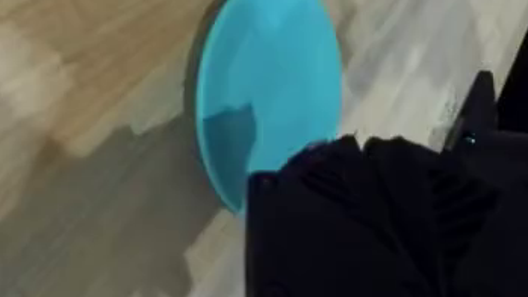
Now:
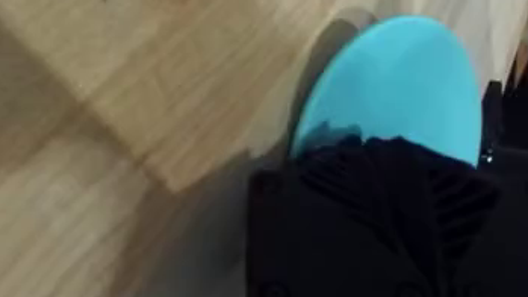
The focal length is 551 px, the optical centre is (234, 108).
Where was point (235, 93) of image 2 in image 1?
[153, 28]
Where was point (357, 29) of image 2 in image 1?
out of view
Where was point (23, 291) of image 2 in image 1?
out of view
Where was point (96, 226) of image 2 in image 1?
[23, 105]
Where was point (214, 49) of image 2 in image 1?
out of view
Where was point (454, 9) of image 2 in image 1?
out of view
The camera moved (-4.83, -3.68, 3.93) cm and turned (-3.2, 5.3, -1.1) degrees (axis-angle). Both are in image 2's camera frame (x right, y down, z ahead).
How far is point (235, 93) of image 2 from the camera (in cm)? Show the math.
Match in image 1: (153, 28)
Lens distortion: small
Without the rotation = (153, 28) rotated by (3.2, -5.3, 1.1) degrees = (101, -8)
Disparity in x = 101 − 235 = -134 px
Pixels from centre = 101 − 234 = -133 px
Depth = (focal length × move right − pixels from centre × move ahead) / disparity = (551 × (-4.83) − (-133) × 3.93) / (-134) = (-2661.33 − (-522.69)) / (-134) = -2138.64 / (-134) = 16.0 cm
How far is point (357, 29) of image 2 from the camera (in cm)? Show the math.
Match in image 1: out of view, so can't triangulate
Depth by eye ≈ 22.9 cm
